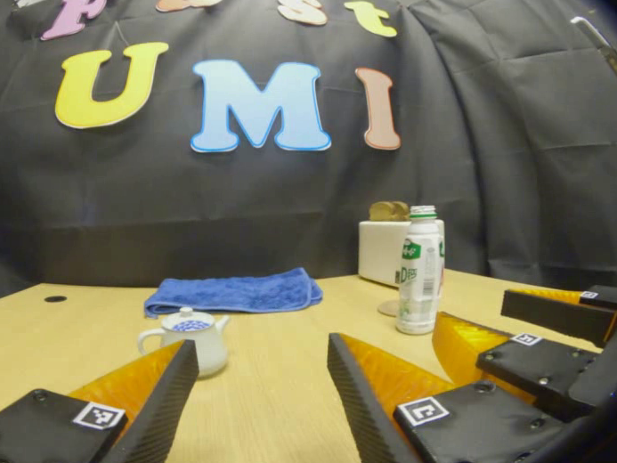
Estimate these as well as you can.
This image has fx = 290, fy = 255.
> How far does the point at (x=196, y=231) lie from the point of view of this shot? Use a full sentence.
Along the camera's viewing axis, the point at (x=196, y=231) is 67.6cm out.
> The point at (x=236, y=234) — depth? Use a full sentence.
The distance from the camera to the point at (x=236, y=234) is 70.9cm.
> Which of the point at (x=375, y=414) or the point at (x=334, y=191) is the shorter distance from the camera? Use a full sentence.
Comparing the point at (x=375, y=414) and the point at (x=334, y=191), the smaller distance from the camera belongs to the point at (x=375, y=414).
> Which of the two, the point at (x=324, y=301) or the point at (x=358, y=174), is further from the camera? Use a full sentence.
Comparing the point at (x=358, y=174) and the point at (x=324, y=301), the more distant object is the point at (x=358, y=174).
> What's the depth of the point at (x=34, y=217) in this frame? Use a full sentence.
The z-distance from the camera to the point at (x=34, y=217) is 52.1cm.
